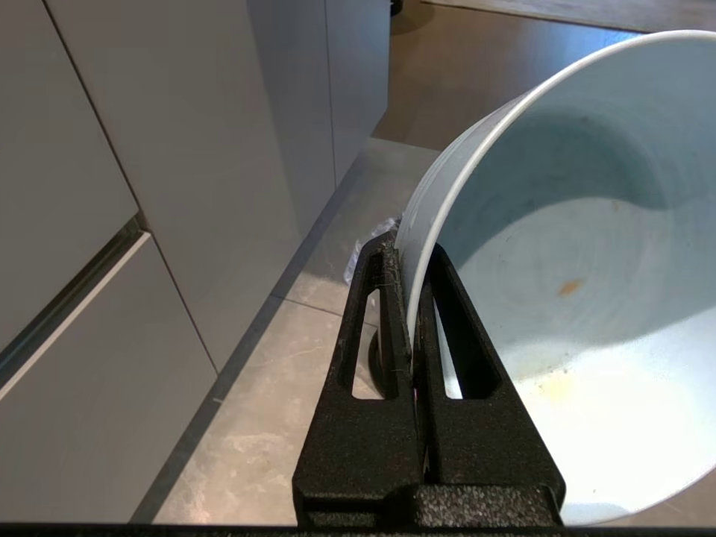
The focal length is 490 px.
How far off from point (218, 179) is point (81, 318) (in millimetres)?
246

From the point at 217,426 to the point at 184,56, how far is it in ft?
1.93

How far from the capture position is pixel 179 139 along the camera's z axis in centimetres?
53.1

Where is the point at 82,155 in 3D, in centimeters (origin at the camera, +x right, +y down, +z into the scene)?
(-23.8, -9.7, 41.7)

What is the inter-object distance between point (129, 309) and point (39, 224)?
0.501 ft

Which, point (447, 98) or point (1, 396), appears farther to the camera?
point (447, 98)

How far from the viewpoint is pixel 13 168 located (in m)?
0.36

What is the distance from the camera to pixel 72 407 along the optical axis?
1.571 ft

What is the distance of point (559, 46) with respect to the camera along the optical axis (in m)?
1.74

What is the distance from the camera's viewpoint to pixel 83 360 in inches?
18.84

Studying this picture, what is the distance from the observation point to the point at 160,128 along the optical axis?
49.8 cm

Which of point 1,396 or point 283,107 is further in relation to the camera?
point 283,107

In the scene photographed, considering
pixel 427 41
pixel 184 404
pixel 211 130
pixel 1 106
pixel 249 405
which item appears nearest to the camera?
pixel 1 106

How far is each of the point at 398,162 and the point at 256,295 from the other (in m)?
0.64

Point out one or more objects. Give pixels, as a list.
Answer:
- dish (629, 283)

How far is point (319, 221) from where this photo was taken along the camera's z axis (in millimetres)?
1149

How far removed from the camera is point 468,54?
5.571 ft

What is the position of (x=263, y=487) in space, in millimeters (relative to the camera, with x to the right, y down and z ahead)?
(-149, 346, 756)
